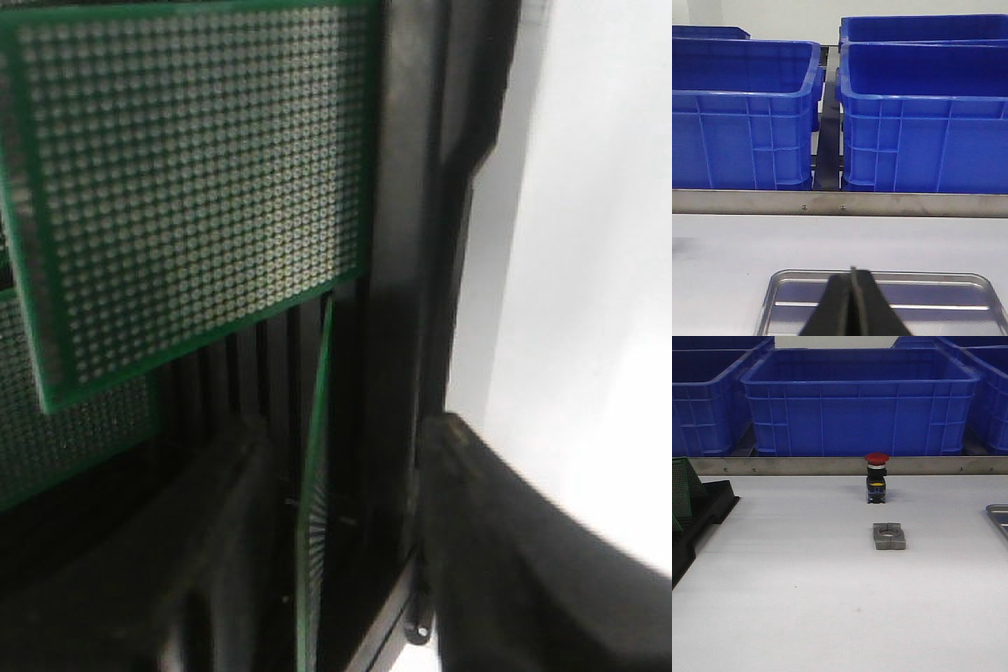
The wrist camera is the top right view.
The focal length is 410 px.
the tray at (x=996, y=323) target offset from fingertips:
Right by 0.140 meters; down by 0.185 meters; forward by 0.228 meters.
